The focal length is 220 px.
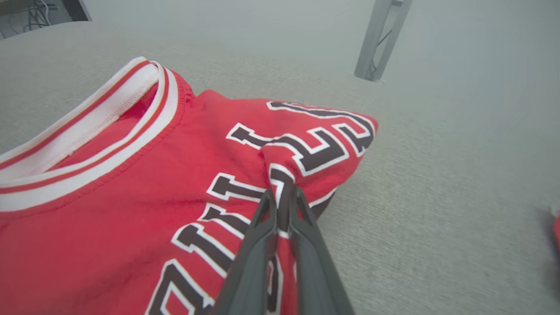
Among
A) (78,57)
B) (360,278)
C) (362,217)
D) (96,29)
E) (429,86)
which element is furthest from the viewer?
(429,86)

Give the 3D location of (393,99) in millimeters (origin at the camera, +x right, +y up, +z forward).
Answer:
(145, 96, 272)

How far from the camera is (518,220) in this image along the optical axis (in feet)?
0.526

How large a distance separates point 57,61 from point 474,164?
0.541m

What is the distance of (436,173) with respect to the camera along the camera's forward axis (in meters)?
0.186

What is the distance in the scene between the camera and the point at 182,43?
36.0cm

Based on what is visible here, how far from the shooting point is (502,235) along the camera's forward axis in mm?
151

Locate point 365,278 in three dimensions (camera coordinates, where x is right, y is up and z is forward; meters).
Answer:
(0.051, -0.061, 0.129)

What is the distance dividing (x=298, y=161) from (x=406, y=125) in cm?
19.3

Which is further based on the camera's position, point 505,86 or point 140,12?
point 140,12

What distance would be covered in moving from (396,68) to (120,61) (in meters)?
0.571

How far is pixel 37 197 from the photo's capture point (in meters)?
0.130

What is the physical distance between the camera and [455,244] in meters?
0.145

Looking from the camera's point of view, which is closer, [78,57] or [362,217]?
[362,217]

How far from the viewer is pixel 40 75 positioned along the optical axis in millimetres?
272

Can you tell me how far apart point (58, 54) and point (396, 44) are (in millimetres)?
647

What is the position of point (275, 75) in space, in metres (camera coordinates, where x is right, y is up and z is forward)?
(-0.005, 0.136, 0.292)

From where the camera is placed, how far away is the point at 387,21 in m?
0.469

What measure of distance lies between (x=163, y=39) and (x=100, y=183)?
35.6cm

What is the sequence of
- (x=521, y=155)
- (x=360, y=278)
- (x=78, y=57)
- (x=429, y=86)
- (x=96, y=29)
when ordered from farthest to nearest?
1. (x=429, y=86)
2. (x=96, y=29)
3. (x=78, y=57)
4. (x=521, y=155)
5. (x=360, y=278)

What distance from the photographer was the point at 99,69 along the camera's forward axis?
0.922ft

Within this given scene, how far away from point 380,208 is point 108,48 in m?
0.449

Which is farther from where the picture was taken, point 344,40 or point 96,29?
point 344,40
